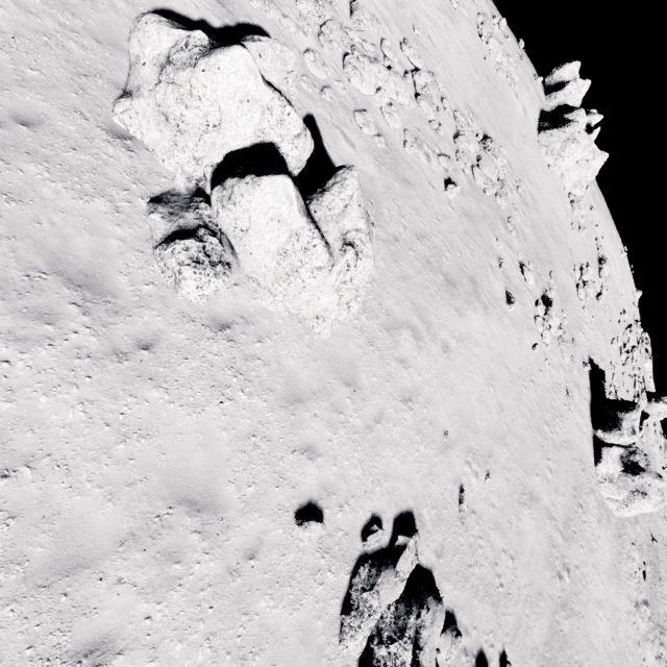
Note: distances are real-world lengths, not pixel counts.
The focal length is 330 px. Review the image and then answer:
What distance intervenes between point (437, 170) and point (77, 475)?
15508mm

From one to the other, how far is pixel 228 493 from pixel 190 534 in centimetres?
82

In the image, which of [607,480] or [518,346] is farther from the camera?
[607,480]

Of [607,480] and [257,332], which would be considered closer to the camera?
[257,332]

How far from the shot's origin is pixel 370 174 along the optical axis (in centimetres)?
1142

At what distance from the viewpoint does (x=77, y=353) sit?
201 inches

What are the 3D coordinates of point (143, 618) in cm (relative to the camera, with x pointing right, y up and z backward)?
(-276, -413, -484)

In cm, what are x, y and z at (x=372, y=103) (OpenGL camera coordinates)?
(147, 862, -1252)

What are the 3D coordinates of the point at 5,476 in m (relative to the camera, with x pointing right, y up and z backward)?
(-4.22, -1.84, -4.29)

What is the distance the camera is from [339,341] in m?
8.66

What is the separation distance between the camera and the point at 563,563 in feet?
45.4

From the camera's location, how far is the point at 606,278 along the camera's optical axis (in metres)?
29.9

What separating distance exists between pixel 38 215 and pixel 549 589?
1877 centimetres

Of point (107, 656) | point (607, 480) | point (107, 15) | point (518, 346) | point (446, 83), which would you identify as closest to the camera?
point (107, 656)

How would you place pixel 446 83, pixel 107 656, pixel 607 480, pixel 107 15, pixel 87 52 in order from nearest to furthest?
pixel 107 656
pixel 87 52
pixel 107 15
pixel 446 83
pixel 607 480

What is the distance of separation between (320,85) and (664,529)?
43772mm

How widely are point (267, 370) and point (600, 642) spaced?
1956 cm

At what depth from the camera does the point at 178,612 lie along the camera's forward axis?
16.8 feet

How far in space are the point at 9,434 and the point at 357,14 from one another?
1688cm

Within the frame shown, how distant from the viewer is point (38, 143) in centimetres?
556

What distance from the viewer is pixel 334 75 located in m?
11.5

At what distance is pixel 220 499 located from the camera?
19.4 ft

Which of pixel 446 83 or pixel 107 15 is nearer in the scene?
pixel 107 15
